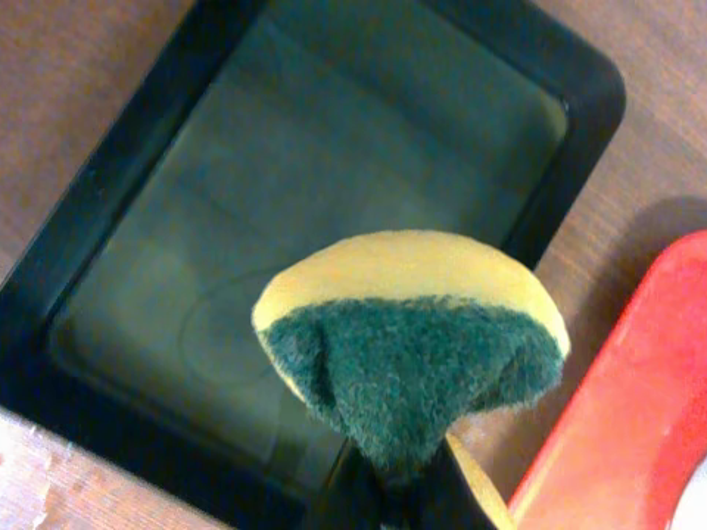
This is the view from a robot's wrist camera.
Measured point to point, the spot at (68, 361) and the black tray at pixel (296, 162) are 14.8 centimeters apart.
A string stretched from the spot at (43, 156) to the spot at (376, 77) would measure 17.1 centimeters.
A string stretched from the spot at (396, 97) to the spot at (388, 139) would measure 2.3 centimeters.
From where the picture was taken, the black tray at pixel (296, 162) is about 25.2 centimeters away.
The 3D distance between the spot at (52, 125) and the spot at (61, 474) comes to 17.2 centimeters.
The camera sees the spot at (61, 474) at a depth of 24.8 centimeters.
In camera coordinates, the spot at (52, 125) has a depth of 25.1 centimeters.
